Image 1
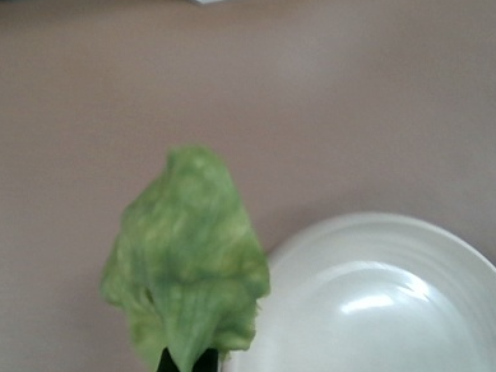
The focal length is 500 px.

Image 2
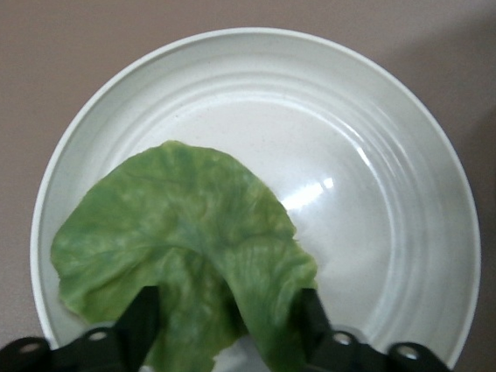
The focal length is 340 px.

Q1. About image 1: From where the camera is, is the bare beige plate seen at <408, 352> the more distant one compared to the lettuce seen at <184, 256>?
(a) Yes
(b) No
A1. a

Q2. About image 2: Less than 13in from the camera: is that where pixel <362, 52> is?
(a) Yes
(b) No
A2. a

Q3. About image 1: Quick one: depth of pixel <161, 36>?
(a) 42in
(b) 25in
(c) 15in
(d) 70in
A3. c

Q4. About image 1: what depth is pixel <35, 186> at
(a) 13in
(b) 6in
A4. a

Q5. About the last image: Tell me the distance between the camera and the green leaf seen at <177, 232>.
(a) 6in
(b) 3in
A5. a

